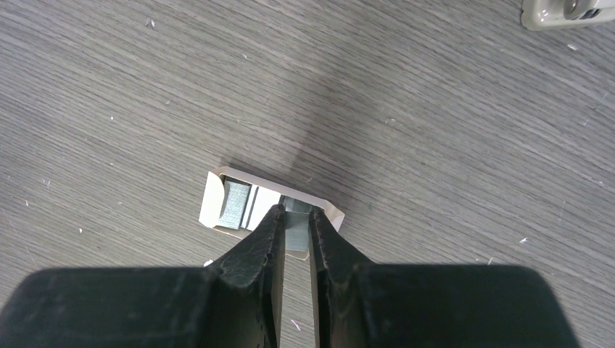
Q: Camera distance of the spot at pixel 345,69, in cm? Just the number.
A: 14
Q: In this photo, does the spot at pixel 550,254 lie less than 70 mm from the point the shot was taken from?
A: No
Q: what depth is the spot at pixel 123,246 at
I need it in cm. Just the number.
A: 19
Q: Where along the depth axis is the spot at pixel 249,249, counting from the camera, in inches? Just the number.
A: 4
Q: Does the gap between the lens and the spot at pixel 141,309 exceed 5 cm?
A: No
